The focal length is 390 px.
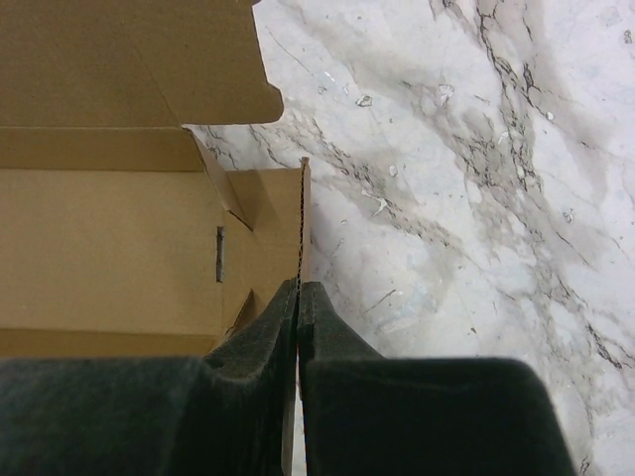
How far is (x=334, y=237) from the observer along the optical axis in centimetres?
21.7

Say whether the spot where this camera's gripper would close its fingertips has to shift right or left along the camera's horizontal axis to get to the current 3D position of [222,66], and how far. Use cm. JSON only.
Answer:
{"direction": "left", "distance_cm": 2.3}

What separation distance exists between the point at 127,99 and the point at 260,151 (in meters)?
0.085

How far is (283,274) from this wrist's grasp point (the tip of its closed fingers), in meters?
0.044

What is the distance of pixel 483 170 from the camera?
0.217 m

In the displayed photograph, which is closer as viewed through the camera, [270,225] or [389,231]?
[270,225]

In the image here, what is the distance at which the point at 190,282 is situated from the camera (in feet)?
0.678

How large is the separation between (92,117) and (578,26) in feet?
0.834

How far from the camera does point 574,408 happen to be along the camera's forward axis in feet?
0.712

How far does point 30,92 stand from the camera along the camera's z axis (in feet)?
0.457

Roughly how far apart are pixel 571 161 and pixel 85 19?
0.235 metres

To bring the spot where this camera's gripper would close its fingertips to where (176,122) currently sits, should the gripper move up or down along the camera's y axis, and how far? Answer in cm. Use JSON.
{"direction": "up", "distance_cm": 6.4}

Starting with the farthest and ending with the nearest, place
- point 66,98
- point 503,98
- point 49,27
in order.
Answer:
point 503,98
point 66,98
point 49,27

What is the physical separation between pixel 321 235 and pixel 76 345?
0.140 m

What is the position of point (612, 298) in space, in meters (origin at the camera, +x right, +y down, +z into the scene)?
(0.165, 0.033, 0.217)

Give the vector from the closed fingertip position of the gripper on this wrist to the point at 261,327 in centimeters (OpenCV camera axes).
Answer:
(-0.7, 0.3, -5.3)

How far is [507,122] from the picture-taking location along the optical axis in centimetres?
21.7

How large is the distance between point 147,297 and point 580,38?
0.915 ft

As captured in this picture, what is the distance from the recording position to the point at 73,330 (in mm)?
209

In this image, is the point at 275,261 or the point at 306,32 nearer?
the point at 275,261

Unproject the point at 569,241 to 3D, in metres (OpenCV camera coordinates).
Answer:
(0.140, 0.001, 0.217)

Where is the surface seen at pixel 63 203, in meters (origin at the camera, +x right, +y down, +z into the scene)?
(-0.137, -0.019, 0.207)

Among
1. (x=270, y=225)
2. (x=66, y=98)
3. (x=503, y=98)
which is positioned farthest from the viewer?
(x=503, y=98)

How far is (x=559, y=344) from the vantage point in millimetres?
217

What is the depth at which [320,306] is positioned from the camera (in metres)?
0.112
